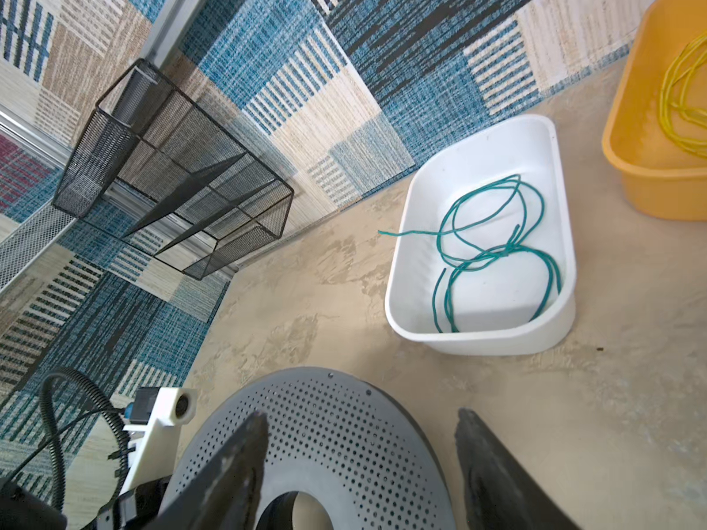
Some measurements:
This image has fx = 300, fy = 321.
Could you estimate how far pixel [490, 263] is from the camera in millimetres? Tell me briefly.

Along the camera's viewing axis, pixel [490, 263] is 314mm out.

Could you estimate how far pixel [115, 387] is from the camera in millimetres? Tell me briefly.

Along the camera's viewing axis, pixel [115, 387] is 662mm out.

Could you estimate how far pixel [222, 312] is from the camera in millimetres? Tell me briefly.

Along the camera's viewing axis, pixel [222, 312] is 774mm out.

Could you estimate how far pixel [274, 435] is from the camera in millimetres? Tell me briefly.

Along the camera's viewing axis, pixel [274, 435] is 211mm out.

